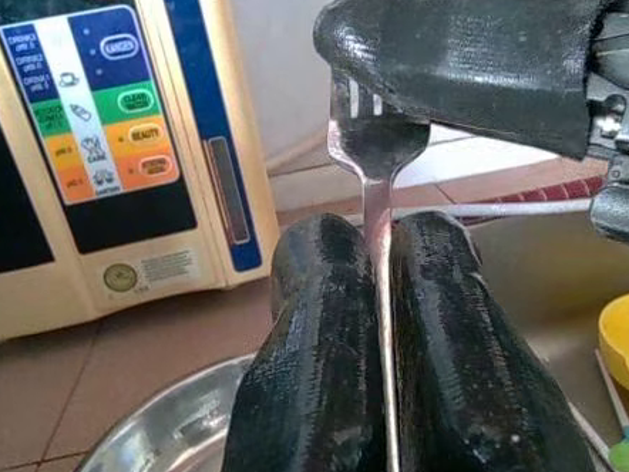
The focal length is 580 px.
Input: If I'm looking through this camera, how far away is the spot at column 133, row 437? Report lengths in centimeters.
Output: 24.9 centimeters.
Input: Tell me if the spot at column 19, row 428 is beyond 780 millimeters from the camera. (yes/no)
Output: No.
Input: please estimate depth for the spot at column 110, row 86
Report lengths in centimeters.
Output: 31.7 centimeters.
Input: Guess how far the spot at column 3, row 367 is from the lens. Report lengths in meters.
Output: 0.372 meters.
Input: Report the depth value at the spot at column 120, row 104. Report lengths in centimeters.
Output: 32.2 centimeters.
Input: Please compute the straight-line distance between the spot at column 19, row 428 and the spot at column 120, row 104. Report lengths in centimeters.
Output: 18.5 centimeters.
